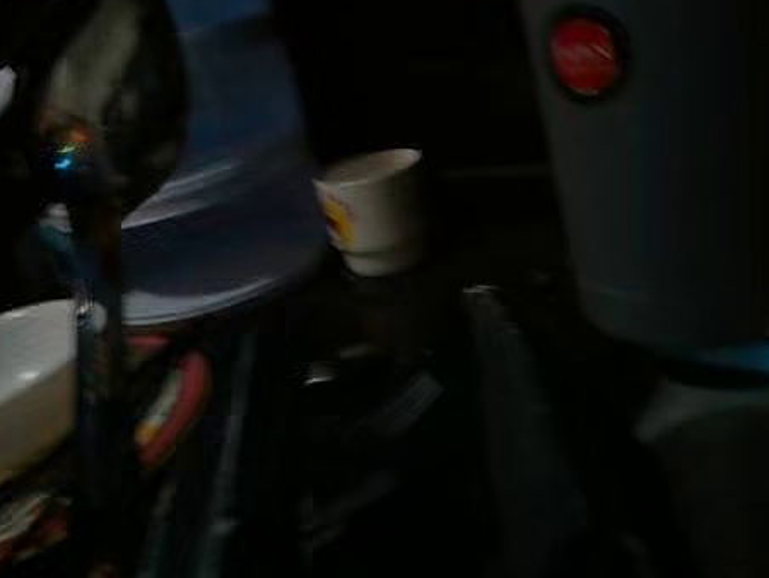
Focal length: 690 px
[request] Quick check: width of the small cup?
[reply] 79 mm
